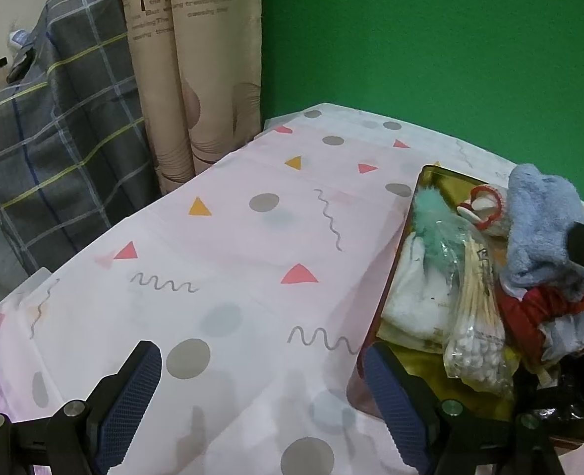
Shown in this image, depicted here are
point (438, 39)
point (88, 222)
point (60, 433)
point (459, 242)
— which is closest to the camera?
point (60, 433)

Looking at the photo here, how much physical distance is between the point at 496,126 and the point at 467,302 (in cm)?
40.2

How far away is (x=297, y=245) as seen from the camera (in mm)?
269

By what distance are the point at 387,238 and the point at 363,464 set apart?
19.2cm

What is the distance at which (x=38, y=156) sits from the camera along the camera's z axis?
1.438 ft

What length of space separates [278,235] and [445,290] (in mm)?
153

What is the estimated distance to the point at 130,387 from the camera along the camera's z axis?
0.075 meters

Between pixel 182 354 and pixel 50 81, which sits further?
pixel 50 81

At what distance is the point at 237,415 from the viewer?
16.3cm

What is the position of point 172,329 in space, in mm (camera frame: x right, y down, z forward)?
(-89, 68, 209)

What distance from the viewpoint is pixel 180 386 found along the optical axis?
6.92 inches

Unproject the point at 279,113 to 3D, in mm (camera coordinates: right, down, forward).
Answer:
(-23, -278, 647)

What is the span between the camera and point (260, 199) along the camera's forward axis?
0.325m

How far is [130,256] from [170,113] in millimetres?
261

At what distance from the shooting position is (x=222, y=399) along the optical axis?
0.559 ft

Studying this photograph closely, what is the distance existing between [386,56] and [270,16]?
25.6cm

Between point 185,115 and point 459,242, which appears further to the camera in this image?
point 185,115

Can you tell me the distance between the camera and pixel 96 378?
17.3 centimetres

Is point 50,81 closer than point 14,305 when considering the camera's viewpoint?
No

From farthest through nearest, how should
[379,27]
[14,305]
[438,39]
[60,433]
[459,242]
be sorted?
1. [379,27]
2. [438,39]
3. [14,305]
4. [459,242]
5. [60,433]

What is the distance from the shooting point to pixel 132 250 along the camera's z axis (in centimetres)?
27.3

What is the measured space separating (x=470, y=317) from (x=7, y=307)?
412mm

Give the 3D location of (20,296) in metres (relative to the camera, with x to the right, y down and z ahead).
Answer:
(-0.302, 0.059, 0.235)
